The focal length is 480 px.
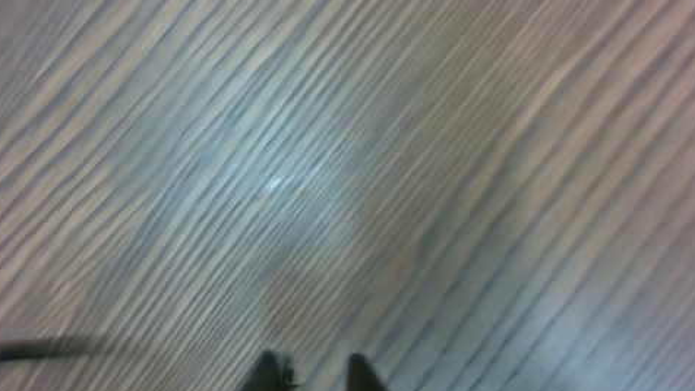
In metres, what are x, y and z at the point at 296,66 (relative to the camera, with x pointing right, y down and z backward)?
(-0.021, -0.053, -0.194)

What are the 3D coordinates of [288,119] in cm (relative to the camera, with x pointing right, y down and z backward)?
(-2.4, -3.1, -19.4)

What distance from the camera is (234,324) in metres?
0.194

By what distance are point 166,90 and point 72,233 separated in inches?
2.82

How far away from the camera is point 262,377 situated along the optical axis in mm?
192

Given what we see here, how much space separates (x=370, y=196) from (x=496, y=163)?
0.053 meters

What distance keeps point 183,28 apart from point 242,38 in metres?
0.025

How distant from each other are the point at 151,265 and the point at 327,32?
0.120 m

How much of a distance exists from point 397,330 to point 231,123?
10.9cm

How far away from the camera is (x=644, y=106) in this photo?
19.7 cm

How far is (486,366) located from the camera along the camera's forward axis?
0.196 meters

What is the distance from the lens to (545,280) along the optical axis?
197mm

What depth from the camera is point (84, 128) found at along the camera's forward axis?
0.630 ft

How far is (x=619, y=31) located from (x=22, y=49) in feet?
0.806

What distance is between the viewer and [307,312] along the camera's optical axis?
19.5 centimetres

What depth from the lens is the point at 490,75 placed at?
0.196 metres

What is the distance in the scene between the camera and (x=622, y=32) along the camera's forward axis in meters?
0.197

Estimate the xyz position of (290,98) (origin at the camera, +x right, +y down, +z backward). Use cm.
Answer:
(-2.4, -3.9, -19.4)
